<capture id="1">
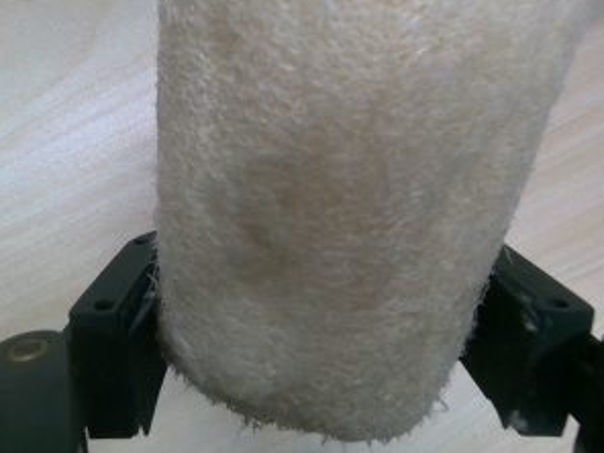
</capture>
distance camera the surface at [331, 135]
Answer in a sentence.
Seen from the camera, the surface at [331, 135] lies at a depth of 0.045 m.

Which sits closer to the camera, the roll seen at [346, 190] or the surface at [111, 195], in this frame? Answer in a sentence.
Of the two, the roll seen at [346, 190] and the surface at [111, 195], the one nearest the camera is the roll seen at [346, 190].

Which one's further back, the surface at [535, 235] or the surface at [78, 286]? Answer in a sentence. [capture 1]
Between the surface at [535, 235] and the surface at [78, 286], the more distant from the lens is the surface at [535, 235].

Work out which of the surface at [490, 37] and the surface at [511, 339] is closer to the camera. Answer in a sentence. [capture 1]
Measured from the camera, the closer of the surface at [490, 37] and the surface at [511, 339] is the surface at [490, 37].

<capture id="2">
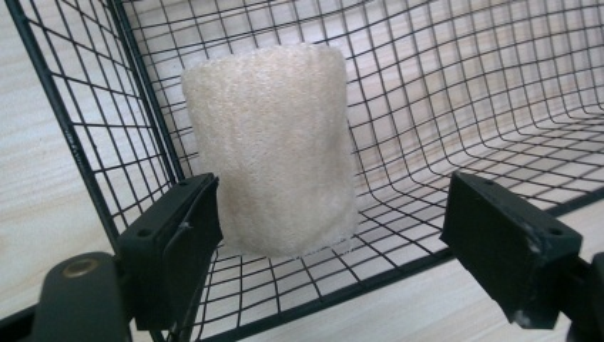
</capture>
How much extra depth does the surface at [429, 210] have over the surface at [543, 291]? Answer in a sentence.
From the viewpoint, the surface at [429, 210] is farther than the surface at [543, 291] by approximately 0.127 m.

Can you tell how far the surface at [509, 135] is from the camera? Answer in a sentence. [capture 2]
Looking through the camera, the surface at [509, 135] is about 0.196 m away.

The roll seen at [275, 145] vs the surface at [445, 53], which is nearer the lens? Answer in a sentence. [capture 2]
Out of the roll seen at [275, 145] and the surface at [445, 53], closest to the camera is the roll seen at [275, 145].

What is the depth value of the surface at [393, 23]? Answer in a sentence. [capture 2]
The distance from the camera to the surface at [393, 23] is 0.173 m.

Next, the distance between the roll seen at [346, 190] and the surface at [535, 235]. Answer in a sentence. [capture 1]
The real-world distance between the roll seen at [346, 190] and the surface at [535, 235] is approximately 0.169 m.

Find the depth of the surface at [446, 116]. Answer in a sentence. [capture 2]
From where the picture was taken, the surface at [446, 116] is about 0.186 m away.

